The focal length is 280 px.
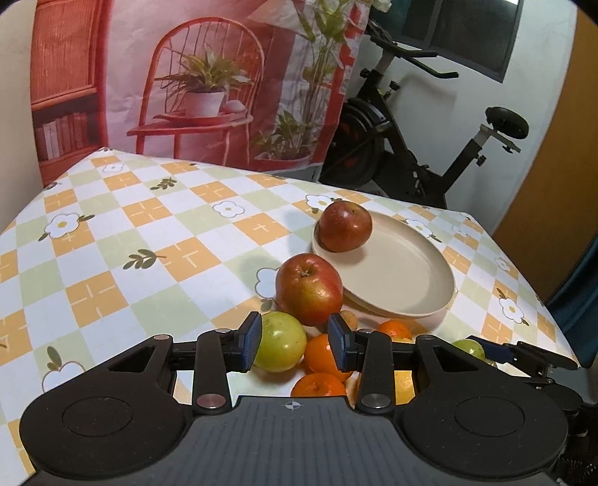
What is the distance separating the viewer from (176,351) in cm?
9.3

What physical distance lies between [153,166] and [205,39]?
1.627 feet

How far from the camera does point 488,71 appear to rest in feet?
3.08

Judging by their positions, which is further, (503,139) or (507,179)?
(507,179)

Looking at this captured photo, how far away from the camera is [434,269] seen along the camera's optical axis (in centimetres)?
35.3

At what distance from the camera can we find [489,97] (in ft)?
3.14

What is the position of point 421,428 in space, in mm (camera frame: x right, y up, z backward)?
(28, -38, -47)

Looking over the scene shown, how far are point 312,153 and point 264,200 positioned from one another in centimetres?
95.4

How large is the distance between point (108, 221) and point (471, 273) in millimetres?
538

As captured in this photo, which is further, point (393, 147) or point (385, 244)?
point (393, 147)

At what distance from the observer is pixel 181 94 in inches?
26.80

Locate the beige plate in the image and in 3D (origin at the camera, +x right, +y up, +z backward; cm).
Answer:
[429, 295], at (17.1, -5.2, -31.8)

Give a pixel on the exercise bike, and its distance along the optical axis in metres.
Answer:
(458, 169), 1.006 metres

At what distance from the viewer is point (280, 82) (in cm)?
89.9

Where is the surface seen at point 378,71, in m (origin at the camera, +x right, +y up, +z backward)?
(0.408, 0.871, -1.084)

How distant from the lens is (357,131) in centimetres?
126.3

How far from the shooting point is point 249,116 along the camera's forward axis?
91.0cm

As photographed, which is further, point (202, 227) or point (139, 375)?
point (202, 227)

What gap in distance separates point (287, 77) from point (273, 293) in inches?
36.99
